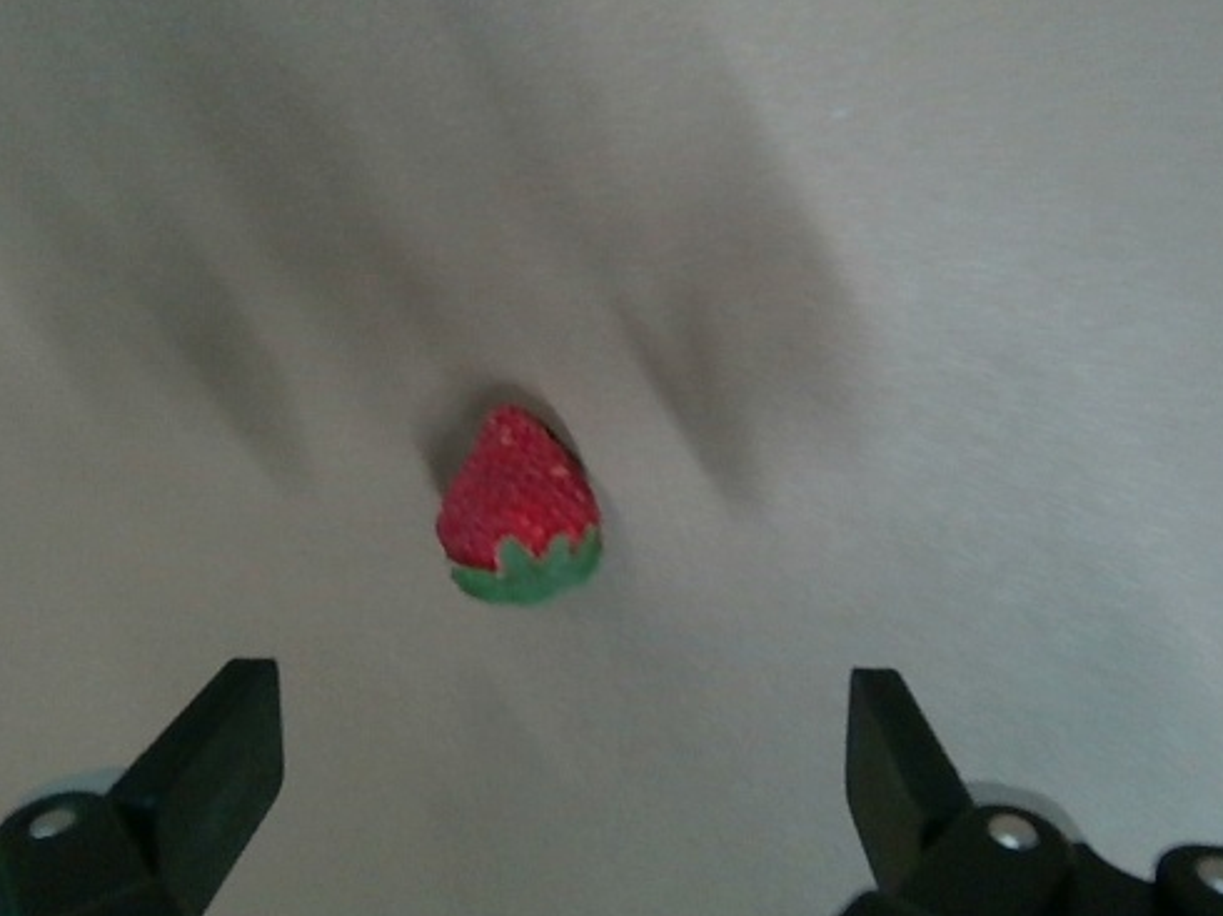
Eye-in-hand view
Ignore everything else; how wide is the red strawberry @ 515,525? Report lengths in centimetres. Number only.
3.1
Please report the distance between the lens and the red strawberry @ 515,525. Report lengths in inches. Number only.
7.4
